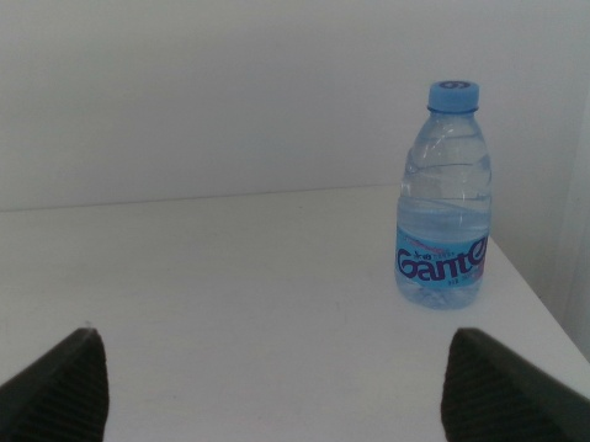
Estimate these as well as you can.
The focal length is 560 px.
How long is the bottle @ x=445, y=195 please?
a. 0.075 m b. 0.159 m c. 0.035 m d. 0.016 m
b. 0.159 m
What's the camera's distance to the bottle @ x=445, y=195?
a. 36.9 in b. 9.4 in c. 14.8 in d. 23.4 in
c. 14.8 in
